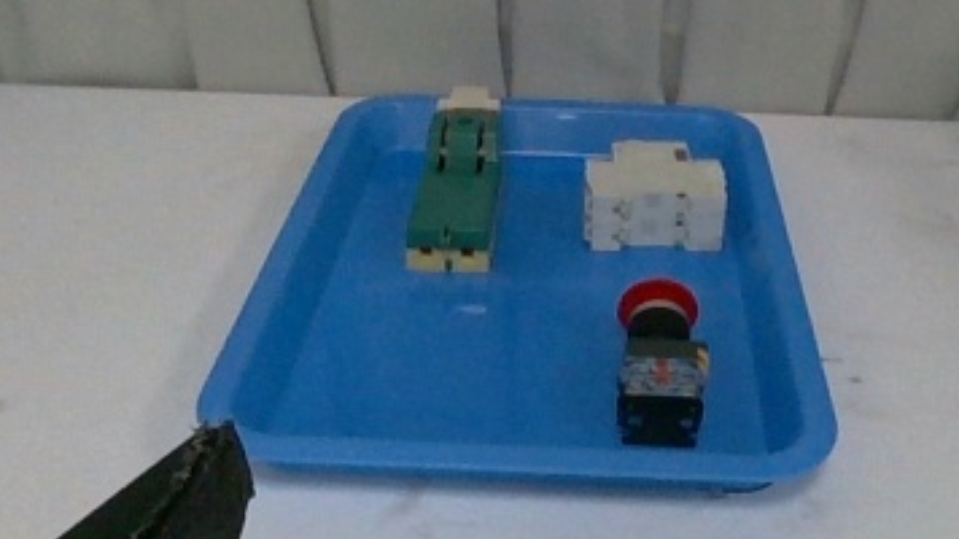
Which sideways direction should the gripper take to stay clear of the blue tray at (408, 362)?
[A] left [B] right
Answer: [B]
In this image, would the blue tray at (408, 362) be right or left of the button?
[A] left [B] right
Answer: [A]
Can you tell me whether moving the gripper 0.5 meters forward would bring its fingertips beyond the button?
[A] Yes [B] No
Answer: [A]
